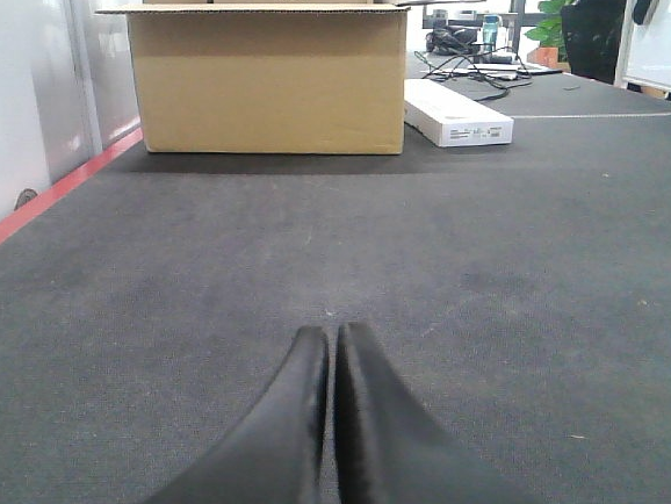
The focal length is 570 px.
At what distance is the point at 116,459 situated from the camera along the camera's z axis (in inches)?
13.67

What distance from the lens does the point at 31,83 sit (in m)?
0.85

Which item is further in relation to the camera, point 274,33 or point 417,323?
point 274,33

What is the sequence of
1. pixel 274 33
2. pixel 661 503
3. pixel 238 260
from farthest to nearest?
pixel 274 33 > pixel 238 260 > pixel 661 503

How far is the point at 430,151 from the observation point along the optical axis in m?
1.02

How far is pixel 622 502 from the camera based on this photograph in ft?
1.04

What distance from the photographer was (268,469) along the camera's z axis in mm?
69

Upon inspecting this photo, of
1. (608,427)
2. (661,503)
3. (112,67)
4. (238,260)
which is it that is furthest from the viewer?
(112,67)

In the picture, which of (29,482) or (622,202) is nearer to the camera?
(29,482)

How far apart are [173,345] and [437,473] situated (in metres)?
0.41

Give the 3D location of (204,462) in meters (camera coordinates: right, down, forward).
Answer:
(-0.015, 0.025, 0.070)

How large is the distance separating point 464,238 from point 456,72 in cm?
154.9

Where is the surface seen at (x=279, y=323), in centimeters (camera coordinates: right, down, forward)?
(-4.7, 6.0, 48.4)

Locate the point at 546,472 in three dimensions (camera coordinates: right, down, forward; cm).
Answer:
(12.0, 12.5, 33.7)

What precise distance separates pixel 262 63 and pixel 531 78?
131.1cm

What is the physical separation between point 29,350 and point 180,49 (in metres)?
0.62

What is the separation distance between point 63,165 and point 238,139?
29.0 cm

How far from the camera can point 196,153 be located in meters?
1.01

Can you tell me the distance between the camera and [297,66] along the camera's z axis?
928mm

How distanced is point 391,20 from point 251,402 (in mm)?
698

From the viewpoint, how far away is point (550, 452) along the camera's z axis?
0.35 metres

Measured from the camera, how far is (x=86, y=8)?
1.03 m

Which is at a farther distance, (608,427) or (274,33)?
(274,33)
